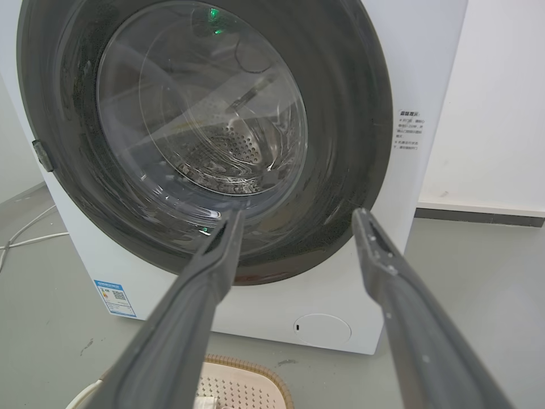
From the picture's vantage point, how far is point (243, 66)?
0.359 meters

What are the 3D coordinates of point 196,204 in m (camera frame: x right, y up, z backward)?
(-0.128, 0.001, -0.484)

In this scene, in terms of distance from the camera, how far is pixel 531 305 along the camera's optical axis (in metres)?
0.661

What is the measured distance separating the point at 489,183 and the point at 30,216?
69.26 inches

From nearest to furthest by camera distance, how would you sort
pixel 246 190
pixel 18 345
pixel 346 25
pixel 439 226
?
pixel 346 25
pixel 246 190
pixel 18 345
pixel 439 226

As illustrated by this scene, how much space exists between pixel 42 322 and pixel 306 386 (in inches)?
26.61

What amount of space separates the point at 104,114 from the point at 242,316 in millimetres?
441

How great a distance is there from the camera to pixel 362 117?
300mm

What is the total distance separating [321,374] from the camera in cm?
57.0

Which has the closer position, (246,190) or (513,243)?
(246,190)

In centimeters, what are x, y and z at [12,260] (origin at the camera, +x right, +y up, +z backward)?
(-85.4, -18.4, -94.7)

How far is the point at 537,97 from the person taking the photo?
2.393 feet

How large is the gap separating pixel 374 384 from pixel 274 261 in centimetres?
35.2

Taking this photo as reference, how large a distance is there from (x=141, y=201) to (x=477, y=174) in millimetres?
1004

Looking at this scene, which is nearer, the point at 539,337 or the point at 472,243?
the point at 539,337

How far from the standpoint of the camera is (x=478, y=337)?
0.601 m

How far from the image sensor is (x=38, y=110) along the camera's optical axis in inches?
15.64

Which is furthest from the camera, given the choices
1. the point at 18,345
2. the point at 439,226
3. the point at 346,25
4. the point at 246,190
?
the point at 439,226

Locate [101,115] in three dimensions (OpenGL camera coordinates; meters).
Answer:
(-0.248, 0.129, -0.416)

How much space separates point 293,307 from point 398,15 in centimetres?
48.5

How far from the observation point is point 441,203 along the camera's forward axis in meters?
0.974

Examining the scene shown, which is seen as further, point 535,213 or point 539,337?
point 535,213

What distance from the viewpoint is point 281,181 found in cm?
42.2
